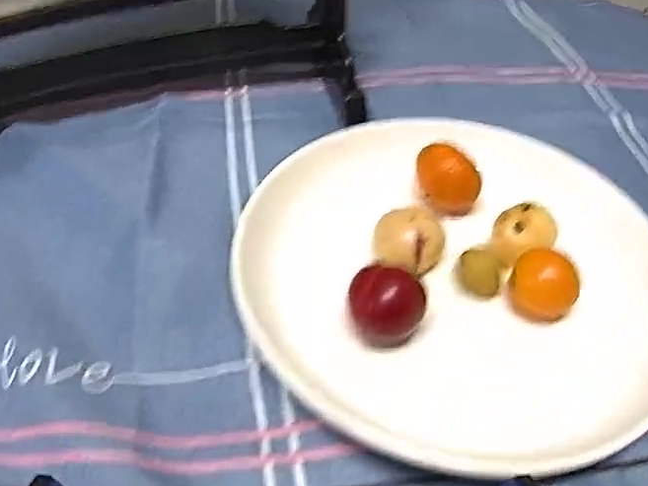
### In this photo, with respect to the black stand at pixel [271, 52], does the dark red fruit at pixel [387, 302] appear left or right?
right

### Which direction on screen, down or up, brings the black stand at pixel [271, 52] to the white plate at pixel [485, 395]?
down

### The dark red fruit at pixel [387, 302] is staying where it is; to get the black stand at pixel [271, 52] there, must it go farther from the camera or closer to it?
closer

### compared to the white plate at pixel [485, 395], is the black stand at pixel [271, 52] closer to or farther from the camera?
farther

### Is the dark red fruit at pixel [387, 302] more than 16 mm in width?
yes

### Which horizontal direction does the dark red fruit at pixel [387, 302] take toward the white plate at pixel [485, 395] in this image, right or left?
right

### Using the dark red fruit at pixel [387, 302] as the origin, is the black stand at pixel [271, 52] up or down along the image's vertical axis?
up

